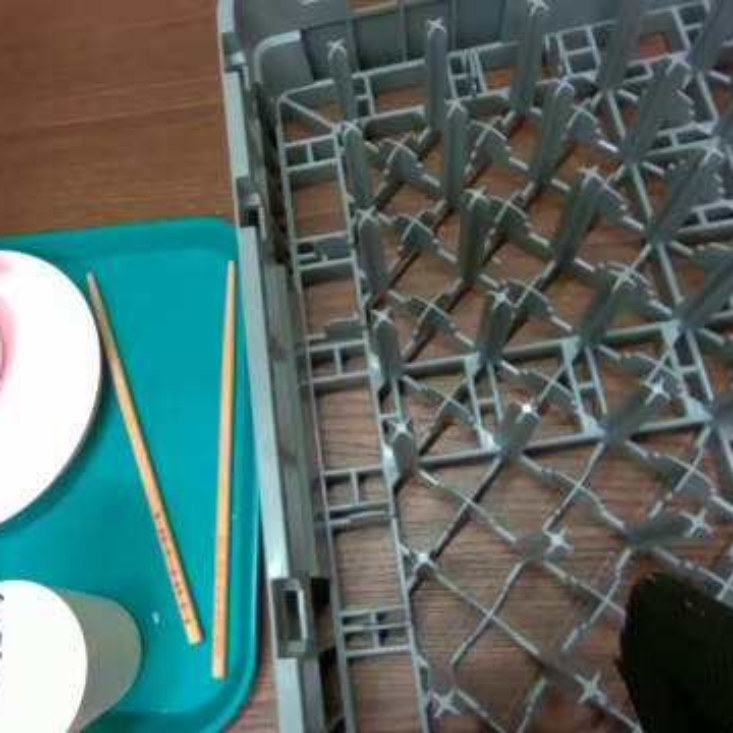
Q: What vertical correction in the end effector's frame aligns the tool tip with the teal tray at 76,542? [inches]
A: down 7.1
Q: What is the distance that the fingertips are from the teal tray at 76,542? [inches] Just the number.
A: 12.7
